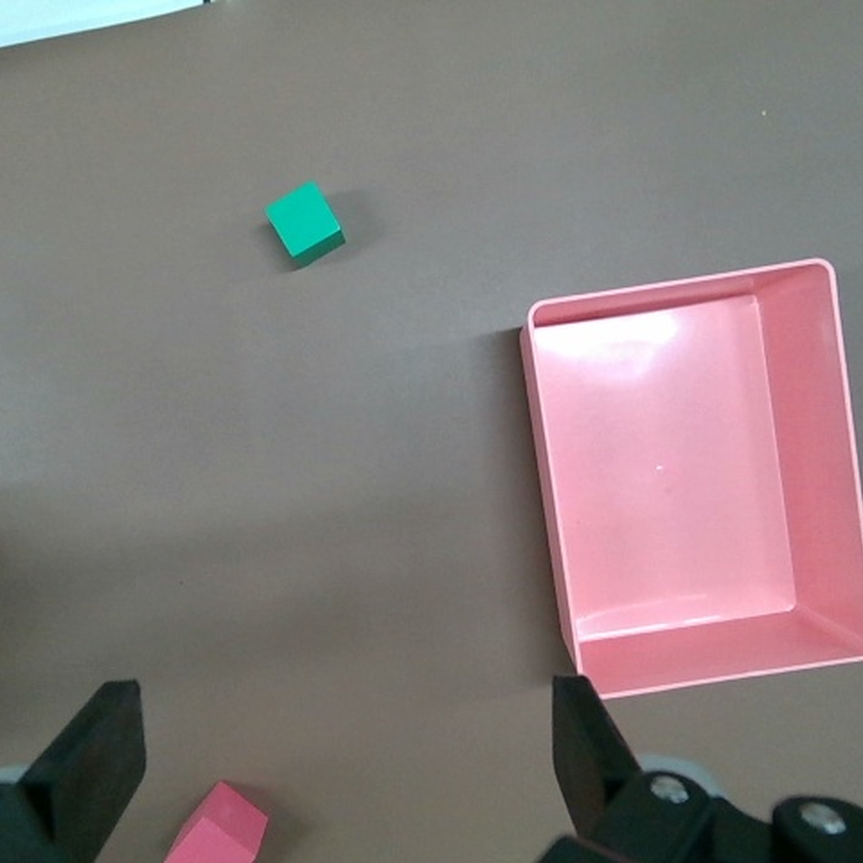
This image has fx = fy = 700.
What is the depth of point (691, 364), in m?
0.636
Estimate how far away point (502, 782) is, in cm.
66.1
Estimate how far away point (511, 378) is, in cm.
63.9
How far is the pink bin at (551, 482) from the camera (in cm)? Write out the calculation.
Real size ≈ 32.6 cm
Opposite edges: (673, 283), (730, 678)
Apparent size = √((730 − 673)² + (678 − 283)²) = 399 px
Depth = focal length × real size / apparent size = 700 × 32.6 / 399 = 57.2 cm
